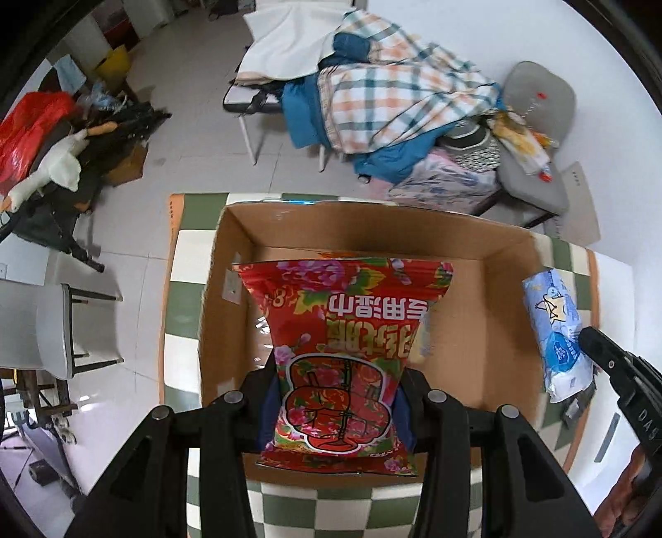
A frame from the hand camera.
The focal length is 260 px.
measured depth of the spot at pixel 478,128 (inches): 25.8
nearer to lens (the open cardboard box at 509,289 / the spot at pixel 124,241): open cardboard box at 509,289
the open cardboard box at 509,289 distance from the spot at pixel 478,128 (inches): 28.4
